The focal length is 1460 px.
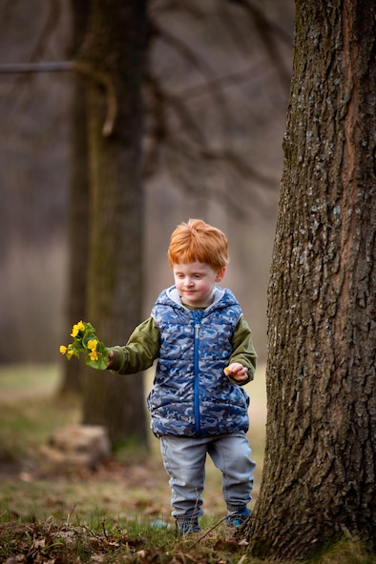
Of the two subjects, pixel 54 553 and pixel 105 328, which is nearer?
pixel 54 553

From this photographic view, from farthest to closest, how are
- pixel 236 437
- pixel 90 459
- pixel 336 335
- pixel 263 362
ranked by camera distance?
1. pixel 263 362
2. pixel 90 459
3. pixel 236 437
4. pixel 336 335

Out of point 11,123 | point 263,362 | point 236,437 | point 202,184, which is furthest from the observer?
point 263,362

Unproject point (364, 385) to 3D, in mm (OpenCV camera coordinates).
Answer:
(794, 467, 6578)

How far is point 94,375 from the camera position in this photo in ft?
56.4

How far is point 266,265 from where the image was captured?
1878 inches

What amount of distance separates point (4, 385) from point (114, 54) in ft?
55.2

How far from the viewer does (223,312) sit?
25.8ft

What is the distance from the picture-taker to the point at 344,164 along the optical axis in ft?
22.0

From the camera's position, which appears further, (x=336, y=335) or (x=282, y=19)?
(x=282, y=19)

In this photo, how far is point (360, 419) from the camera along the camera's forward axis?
6563 mm

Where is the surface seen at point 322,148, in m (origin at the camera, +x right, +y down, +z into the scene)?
(0.63, -0.63, 6.81)

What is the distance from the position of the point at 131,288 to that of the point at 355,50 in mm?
10632

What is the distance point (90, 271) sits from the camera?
17.6 meters

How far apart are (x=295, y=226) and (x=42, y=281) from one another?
4013cm

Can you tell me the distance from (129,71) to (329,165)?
1012 centimetres

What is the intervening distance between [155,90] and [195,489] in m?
14.1

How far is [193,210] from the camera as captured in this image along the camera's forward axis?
4452 cm

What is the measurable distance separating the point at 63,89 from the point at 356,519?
26692 mm

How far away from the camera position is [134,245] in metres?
17.2

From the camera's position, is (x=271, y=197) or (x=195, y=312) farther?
(x=271, y=197)

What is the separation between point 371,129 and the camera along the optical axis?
6656mm

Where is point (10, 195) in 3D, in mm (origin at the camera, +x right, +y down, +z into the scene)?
(-5543, -2690, 45409)
